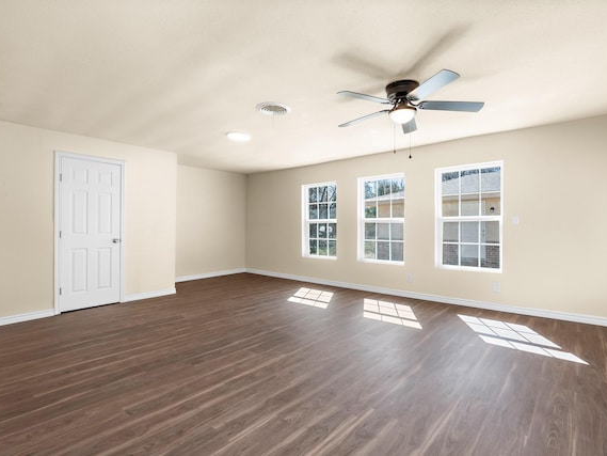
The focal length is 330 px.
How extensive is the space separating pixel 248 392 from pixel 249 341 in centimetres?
106

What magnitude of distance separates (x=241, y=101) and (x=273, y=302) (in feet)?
9.75

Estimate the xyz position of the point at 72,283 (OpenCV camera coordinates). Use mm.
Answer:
(-3210, 772, 4693)

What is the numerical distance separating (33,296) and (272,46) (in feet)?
14.4

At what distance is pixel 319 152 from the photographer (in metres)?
5.58

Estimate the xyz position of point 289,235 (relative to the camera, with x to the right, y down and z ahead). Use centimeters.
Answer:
(-29, 16, 726)

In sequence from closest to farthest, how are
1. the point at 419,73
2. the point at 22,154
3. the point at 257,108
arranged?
the point at 419,73 → the point at 257,108 → the point at 22,154

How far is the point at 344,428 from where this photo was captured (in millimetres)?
1949

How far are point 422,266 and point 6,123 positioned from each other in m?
5.91

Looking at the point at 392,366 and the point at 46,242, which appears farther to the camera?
the point at 46,242

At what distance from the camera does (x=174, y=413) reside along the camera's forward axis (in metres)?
2.13

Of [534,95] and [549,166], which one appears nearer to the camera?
[534,95]

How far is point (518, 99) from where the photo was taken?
3.27 m

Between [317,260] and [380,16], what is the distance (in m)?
5.11

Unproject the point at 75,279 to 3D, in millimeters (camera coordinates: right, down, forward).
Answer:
(-3187, 718, 4723)

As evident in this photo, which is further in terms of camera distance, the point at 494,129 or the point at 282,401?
the point at 494,129

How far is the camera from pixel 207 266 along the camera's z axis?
24.8 feet

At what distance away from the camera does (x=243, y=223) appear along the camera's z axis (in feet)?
27.1

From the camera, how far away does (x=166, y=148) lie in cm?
549

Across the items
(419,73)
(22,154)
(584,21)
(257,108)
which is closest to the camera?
(584,21)

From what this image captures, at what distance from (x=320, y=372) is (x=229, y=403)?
2.57 ft

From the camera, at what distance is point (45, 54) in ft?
8.38

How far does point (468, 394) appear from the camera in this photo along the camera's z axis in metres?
2.32
